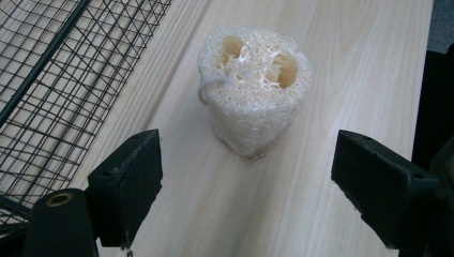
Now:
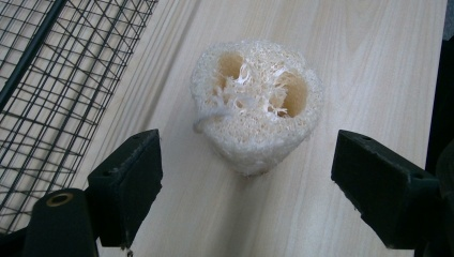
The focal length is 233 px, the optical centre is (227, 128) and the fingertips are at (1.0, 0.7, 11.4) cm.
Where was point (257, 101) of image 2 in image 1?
[254, 74]
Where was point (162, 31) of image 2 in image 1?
[173, 29]
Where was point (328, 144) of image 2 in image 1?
[321, 133]
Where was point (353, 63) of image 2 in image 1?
[346, 62]
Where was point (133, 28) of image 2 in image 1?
[148, 26]
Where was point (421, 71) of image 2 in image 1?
[408, 70]
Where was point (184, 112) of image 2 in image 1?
[190, 101]
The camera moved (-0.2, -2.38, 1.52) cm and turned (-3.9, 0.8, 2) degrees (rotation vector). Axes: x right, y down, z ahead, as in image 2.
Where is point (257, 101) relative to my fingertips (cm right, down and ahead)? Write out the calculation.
Same point in image 1: (254, 74)
Lens distortion: small
With the camera's turn undone = (254, 74) rotated by (3.9, -0.8, -2) degrees = (249, 56)
Shift in y = 56 - 101 = -45 px
Pixels from centre = 56 - 128 = -72 px
Depth = (focal length * move down - pixels from centre * move ahead) / shift = (233 * (-2.38) - (-72) * 1.52) / (-45) = (-554.54 - (-109.44)) / (-45) = -445.1 / (-45) = 9.9 cm
Right of the camera = (x - centre x) * depth / focal length = (257 - 227) * 9.9 / 233 = 1.3 cm
Down from the camera = (y - centre y) * depth / focal length = (101 - 128) * 9.9 / 233 = -1.1 cm
Offset = (right, down, depth) - fingertips = (1.3, -1.1, 9.9) - (1.0, 0.7, 11.4) = (0.3, -1.8, -1.5) cm
If I closed now, would that point be between the fingertips? no
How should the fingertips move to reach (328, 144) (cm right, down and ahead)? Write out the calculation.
Same point in image 1: (321, 133)
Lens distortion: small
With the camera's turn undone = (321, 133) rotated by (3.9, -0.8, -2) degrees = (317, 114)
Shift in y = 114 - 144 = -30 px
Pixels from centre = 114 - 128 = -14 px
Depth = (focal length * move down - pixels from centre * move ahead) / shift = (233 * (-2.38) - (-14) * 1.52) / (-30) = (-554.54 - (-21.28)) / (-30) = -533.26 / (-30) = 17.8 cm
Right of the camera = (x - centre x) * depth / focal length = (328 - 227) * 17.8 / 233 = 7.7 cm
Down from the camera = (y - centre y) * depth / focal length = (144 - 128) * 17.8 / 233 = 1.2 cm
Offset = (right, down, depth) - fingertips = (7.7, 1.2, 17.8) - (1.0, 0.7, 11.4) = (6.7, 0.5, 6.4) cm
If I closed now, would that point be between the fingertips? no
